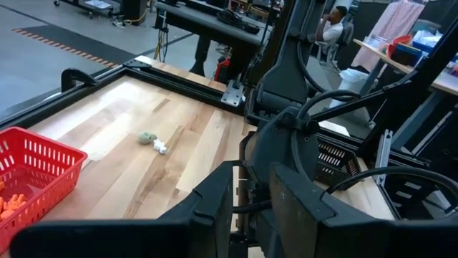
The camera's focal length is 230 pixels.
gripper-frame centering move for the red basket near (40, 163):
Left 28.0 centimetres; down 9.8 centimetres
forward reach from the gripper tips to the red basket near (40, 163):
19.1 centimetres
